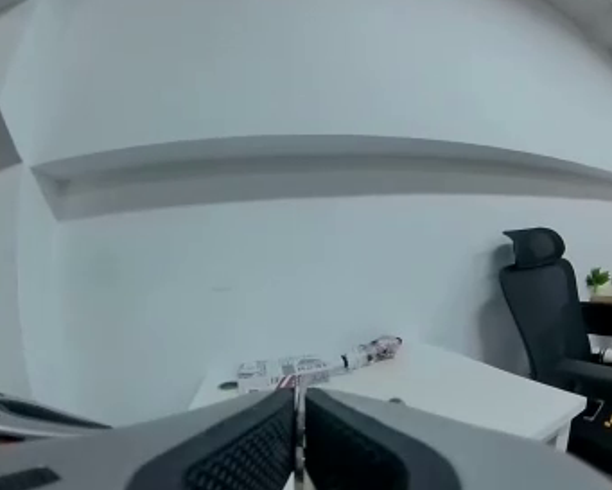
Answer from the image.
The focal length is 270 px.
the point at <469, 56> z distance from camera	101.9 centimeters
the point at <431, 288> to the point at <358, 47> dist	95.5 centimeters
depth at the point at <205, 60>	76.3 centimeters
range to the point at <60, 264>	75.1 centimeters
